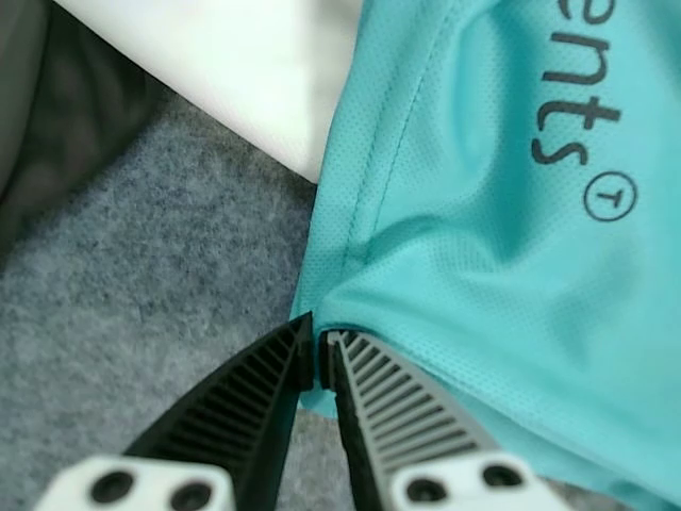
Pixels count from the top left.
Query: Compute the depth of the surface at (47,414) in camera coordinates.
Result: About 14.7 cm.
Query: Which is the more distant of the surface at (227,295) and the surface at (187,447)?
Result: The surface at (227,295).
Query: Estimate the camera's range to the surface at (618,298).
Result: About 12.7 cm.
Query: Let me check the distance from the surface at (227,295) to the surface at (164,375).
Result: About 3.1 cm.
